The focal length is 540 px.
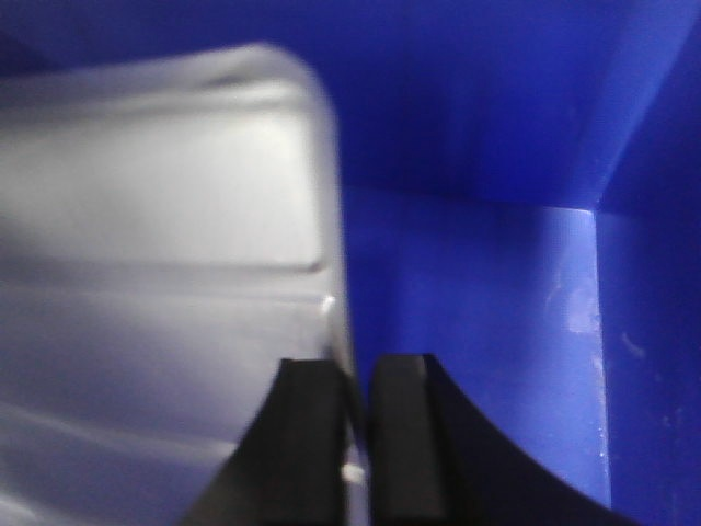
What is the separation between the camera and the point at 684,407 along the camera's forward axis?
22.4 centimetres

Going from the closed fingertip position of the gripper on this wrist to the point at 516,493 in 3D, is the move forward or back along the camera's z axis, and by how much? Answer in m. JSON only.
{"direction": "back", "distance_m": 0.050}

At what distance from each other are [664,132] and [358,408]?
0.705 ft

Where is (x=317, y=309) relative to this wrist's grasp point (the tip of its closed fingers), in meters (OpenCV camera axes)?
(-0.019, 0.008, 0.196)

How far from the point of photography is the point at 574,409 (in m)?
0.296

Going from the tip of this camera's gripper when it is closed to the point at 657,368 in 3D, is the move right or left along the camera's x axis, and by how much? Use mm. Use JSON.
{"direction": "right", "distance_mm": 141}

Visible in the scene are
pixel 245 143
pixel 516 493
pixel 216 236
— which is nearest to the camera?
pixel 516 493

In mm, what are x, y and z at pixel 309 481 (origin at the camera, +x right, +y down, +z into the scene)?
(-5, 29, 67)

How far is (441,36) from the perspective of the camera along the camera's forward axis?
0.818 feet

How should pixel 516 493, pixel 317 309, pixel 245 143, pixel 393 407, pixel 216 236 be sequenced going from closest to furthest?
pixel 516 493 → pixel 393 407 → pixel 245 143 → pixel 216 236 → pixel 317 309

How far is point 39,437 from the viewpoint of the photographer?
0.868 ft

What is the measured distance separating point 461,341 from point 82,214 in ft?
0.800

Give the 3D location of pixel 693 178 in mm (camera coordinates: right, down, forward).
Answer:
(143, -28, 227)

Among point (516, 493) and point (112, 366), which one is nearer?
point (516, 493)

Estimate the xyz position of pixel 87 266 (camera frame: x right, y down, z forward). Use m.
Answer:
(-0.180, 0.015, 0.374)

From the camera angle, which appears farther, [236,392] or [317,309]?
[317,309]

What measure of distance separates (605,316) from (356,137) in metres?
0.178

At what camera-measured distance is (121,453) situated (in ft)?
0.869

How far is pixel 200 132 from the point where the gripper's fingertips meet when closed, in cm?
7.3

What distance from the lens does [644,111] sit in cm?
25.9

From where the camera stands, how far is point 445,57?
26.2 centimetres

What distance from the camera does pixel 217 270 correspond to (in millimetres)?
235

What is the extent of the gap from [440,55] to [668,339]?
0.167 metres

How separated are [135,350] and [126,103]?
0.572ft

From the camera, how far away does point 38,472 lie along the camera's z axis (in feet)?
0.837

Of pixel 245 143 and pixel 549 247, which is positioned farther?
pixel 549 247

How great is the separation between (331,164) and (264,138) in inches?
3.01
